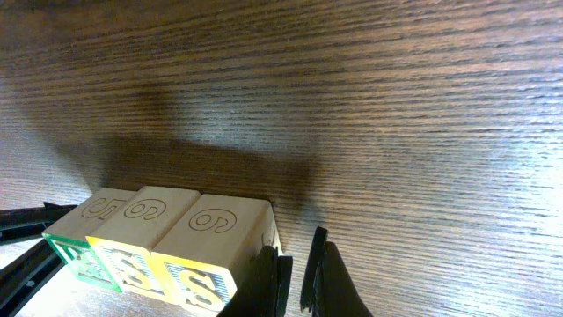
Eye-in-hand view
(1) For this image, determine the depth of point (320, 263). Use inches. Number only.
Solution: 3.1
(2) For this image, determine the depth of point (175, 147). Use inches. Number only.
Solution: 4.3
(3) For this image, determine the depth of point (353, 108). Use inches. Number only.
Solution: 3.1
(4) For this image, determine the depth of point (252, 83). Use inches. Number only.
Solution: 3.3
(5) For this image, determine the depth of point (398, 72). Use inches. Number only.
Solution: 2.8
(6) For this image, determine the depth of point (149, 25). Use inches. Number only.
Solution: 3.4
